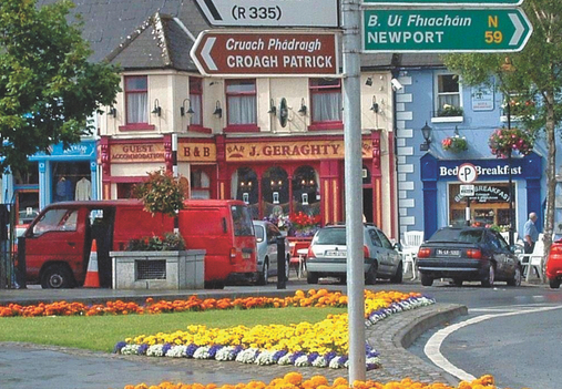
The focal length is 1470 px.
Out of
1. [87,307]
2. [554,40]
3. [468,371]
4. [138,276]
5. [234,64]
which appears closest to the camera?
[234,64]

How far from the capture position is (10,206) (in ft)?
99.1

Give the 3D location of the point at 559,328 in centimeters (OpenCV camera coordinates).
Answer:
(354, 170, 1869)

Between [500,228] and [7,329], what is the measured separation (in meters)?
31.6

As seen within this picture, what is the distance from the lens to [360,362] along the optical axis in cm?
1020

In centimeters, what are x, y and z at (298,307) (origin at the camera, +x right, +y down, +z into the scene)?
(26, 163, 2137)

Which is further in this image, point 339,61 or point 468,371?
point 468,371

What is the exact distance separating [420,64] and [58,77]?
20.8 metres

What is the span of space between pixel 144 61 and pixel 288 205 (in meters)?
7.01

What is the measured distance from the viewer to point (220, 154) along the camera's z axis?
165 feet

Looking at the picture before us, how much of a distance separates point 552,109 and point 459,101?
740cm

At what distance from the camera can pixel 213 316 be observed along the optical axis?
1937 cm

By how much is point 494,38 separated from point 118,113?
3974 centimetres

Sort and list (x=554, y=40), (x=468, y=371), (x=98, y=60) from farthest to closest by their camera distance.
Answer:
(x=98, y=60), (x=554, y=40), (x=468, y=371)

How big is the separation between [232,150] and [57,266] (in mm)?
21083

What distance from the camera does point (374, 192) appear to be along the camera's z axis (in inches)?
1957

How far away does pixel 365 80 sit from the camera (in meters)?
49.7

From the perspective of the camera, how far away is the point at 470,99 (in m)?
48.3

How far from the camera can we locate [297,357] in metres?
13.5

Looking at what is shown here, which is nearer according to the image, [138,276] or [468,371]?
[468,371]

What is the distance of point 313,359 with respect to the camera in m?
13.4

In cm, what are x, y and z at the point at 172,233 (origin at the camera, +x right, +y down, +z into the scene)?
(-208, 74, 2827)
